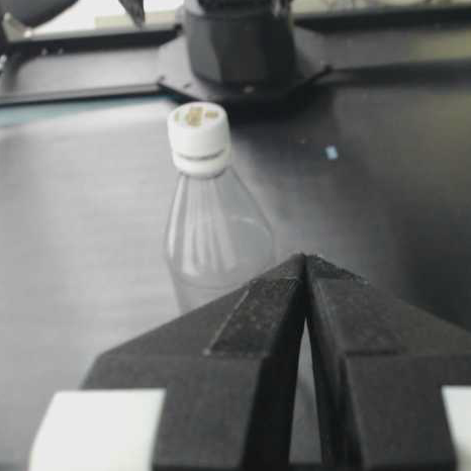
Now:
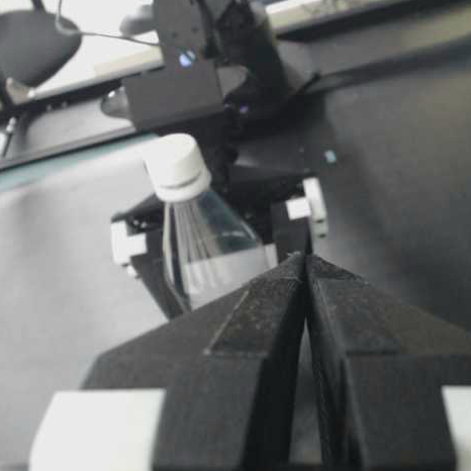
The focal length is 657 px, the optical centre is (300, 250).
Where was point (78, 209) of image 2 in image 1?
[61, 162]
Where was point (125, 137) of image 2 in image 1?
[122, 97]
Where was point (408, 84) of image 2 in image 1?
[420, 93]
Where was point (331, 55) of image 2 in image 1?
[344, 50]
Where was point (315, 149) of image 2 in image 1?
[317, 142]
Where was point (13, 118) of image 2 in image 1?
[4, 56]
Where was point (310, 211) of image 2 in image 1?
moved
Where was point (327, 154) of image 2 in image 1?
[329, 149]
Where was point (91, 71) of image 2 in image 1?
[92, 22]
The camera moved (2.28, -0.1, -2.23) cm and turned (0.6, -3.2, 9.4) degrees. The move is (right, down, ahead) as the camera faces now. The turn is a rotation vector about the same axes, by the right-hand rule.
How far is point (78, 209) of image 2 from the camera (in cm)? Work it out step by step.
Match in image 1: (61, 162)
Lens distortion: small
With the camera's turn undone = (61, 162) rotated by (-0.6, 3.2, -9.4) degrees = (92, 207)
Shift in x = 92 - 78 = 14 px
Pixels from centre = 92 - 300 = -208 px
Depth = (focal length × move right - pixels from centre × move ahead) / shift = (657 × 2.28 - (-208) × (-2.23)) / 14 = (1497.96 - 463.84) / 14 = 1034.12 / 14 = 73.9 cm
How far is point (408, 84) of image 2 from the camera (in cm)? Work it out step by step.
Match in image 1: (420, 93)
Lens distortion: small
With the camera's turn undone = (420, 93) rotated by (-0.6, 3.2, -9.4) degrees = (431, 78)
Shift in x = 431 - 408 = 23 px
Pixels from centre = 431 - 300 = 131 px
Depth = (focal length × move right - pixels from centre × move ahead) / shift = (657 × 2.28 - 131 × (-2.23)) / 23 = (1497.96 - (-292.13)) / 23 = 1790.09 / 23 = 77.8 cm
